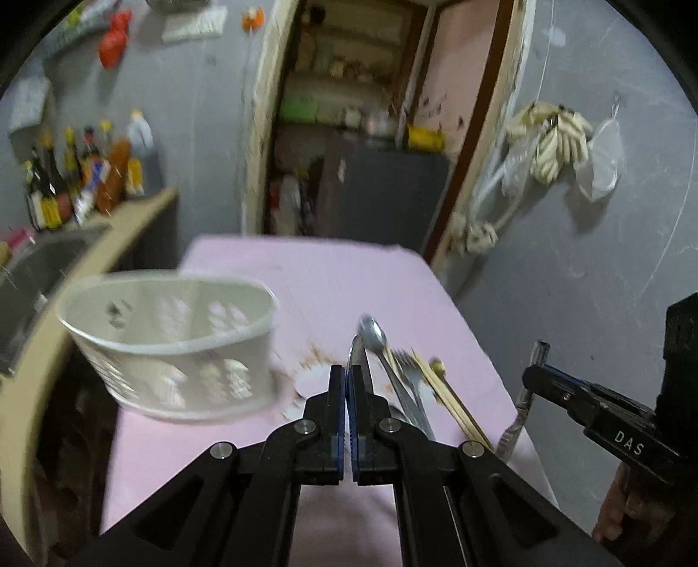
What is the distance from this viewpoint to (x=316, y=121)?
1569 millimetres

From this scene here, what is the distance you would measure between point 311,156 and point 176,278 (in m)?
1.855

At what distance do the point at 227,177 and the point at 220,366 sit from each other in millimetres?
661

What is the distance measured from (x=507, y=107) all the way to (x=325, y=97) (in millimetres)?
1434

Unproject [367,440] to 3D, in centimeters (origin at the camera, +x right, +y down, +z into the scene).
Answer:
(0.7, 4.2, 7.5)

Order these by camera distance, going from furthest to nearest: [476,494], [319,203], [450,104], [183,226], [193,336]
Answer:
[319,203], [450,104], [183,226], [193,336], [476,494]

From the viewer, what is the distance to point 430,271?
534mm

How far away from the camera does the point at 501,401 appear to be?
0.313m

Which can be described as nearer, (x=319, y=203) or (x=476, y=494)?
(x=476, y=494)

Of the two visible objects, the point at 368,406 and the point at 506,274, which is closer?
the point at 368,406

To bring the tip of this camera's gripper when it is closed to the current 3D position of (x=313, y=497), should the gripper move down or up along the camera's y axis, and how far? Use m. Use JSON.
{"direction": "down", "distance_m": 0.138}

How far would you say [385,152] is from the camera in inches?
39.64

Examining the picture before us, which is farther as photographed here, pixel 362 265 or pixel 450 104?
pixel 450 104

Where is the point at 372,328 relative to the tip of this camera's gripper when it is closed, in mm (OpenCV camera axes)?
(36, -3, 223)

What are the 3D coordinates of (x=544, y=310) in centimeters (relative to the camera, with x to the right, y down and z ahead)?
(60.2, 2.0, 64.9)

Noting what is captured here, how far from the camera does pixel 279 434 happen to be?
7.3cm

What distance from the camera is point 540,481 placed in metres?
0.214

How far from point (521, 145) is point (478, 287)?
0.570 metres

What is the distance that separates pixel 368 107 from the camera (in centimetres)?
162.4

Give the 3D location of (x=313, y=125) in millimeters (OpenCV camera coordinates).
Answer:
(-220, -1263, 1588)

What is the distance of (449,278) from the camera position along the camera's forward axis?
1.040 m

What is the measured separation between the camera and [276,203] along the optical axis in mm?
1558

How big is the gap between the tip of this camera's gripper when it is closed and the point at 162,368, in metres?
0.128

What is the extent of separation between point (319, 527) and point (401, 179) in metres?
1.237

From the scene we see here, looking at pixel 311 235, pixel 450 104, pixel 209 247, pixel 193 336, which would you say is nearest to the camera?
pixel 193 336

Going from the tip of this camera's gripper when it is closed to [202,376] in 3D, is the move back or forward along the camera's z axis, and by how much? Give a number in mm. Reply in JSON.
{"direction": "forward", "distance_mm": 40}

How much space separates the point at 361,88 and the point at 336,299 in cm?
193.4
